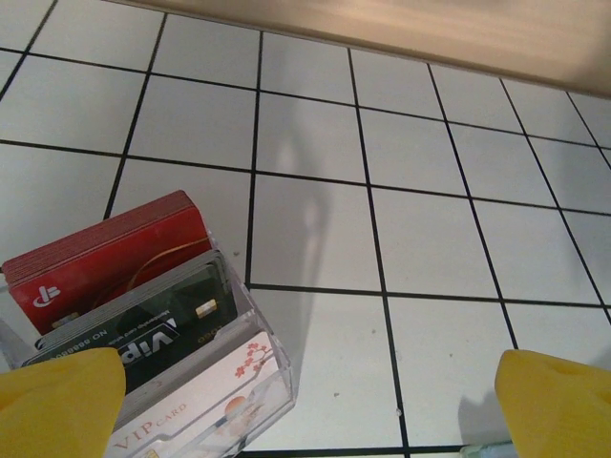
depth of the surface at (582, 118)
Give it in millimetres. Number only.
462
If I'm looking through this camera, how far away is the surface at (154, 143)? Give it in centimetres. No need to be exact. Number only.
30
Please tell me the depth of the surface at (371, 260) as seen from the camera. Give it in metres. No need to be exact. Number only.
0.29
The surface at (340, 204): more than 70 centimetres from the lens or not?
No.
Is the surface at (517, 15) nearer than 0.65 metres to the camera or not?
Yes.
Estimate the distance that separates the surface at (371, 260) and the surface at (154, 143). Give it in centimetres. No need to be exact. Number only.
20
